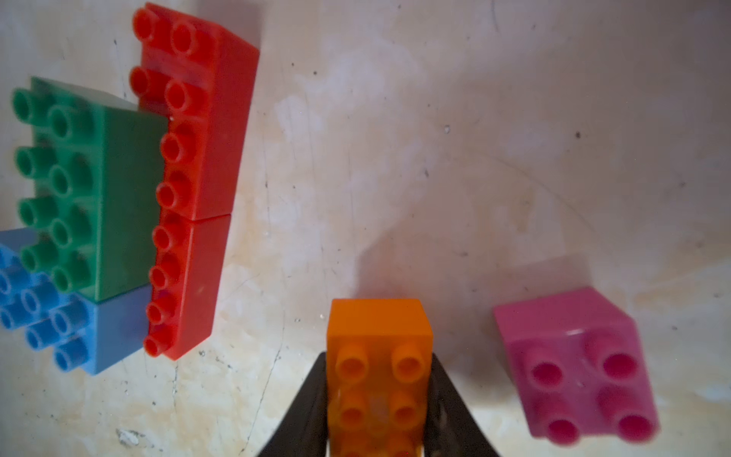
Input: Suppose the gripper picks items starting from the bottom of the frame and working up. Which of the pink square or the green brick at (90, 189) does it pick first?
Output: The pink square.
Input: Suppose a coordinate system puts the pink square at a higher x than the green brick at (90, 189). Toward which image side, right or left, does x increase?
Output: Right.
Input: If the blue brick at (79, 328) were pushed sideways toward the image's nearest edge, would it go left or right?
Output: Left.
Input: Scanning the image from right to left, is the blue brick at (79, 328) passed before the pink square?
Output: No.
